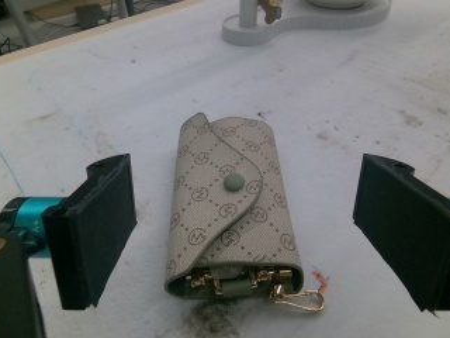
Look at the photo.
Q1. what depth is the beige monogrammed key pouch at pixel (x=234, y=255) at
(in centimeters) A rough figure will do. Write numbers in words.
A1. Thirteen centimetres

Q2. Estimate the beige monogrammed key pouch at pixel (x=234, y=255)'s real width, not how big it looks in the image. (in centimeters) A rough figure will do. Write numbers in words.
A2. Six centimetres

